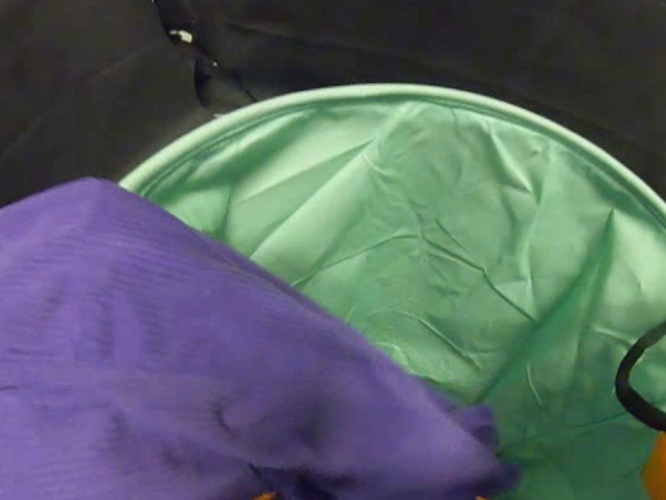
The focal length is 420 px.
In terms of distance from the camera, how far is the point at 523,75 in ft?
2.300

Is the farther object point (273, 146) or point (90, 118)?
point (90, 118)

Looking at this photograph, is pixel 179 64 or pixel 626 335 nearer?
pixel 626 335

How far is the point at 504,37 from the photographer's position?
0.655m

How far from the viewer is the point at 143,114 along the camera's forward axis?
29.65 inches

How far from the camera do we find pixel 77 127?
63.5 centimetres

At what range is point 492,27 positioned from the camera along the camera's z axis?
654 mm

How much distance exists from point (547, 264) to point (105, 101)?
78.6cm

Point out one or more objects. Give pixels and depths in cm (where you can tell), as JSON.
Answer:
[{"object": "round mint-green fabric laundry hamper", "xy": [465, 238], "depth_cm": 34.9}, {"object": "purple ribbed knit garment", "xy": [140, 381]}]

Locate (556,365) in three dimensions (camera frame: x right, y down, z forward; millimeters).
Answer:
(203, 113, 324)

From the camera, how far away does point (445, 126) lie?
26.5cm

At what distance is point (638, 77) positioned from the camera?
0.532m

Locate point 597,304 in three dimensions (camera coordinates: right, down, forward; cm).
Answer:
(20.8, 4.0, 27.8)

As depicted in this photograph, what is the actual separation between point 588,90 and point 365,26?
1.438ft

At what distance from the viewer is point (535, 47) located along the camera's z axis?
0.633 m

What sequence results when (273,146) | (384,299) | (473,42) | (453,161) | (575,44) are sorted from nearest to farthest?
(273,146), (453,161), (384,299), (575,44), (473,42)

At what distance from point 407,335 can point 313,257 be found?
21.3 cm
